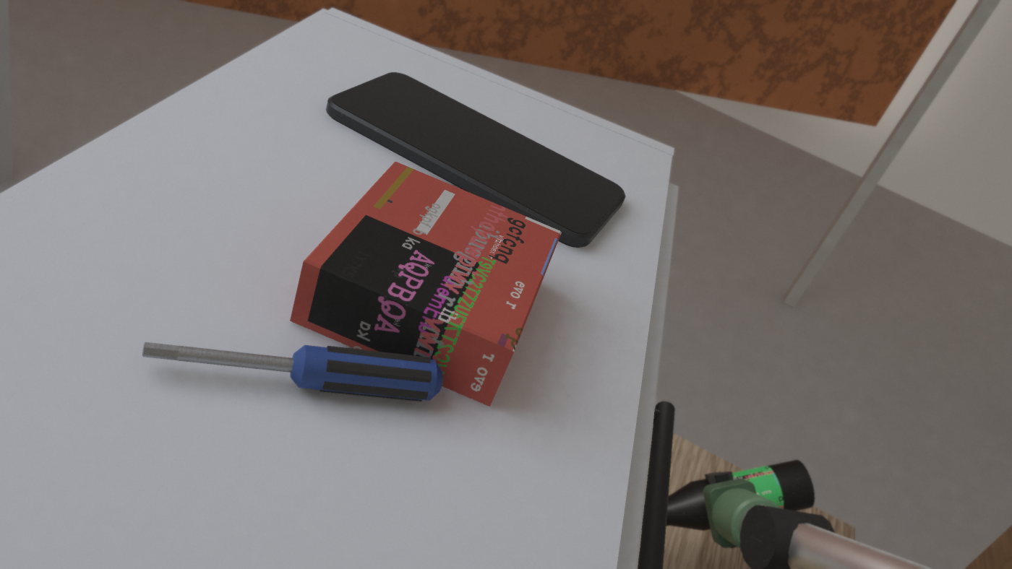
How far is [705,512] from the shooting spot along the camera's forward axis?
3.231ft

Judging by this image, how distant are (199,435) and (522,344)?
0.129 m

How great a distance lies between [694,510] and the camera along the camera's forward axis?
98.8 cm

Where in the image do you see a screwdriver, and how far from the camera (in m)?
[328, 369], 0.260 m

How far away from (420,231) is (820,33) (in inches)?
201.42

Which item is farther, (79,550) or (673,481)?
(673,481)

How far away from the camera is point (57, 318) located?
0.258 meters

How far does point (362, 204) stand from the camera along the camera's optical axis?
31.2 centimetres

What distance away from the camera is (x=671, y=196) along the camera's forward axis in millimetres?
512

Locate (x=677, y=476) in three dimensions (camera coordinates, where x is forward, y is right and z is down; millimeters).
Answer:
(1242, 260, 290)

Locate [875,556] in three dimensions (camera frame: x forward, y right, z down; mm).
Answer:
(693, 311, 230)

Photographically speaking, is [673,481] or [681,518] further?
[673,481]

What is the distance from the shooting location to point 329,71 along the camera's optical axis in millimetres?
462

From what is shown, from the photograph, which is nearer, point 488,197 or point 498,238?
point 498,238

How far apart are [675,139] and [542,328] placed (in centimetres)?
397.4

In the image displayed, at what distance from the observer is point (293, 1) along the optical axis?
371.5cm

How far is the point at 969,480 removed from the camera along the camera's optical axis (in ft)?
8.574

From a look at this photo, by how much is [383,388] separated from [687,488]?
0.814m
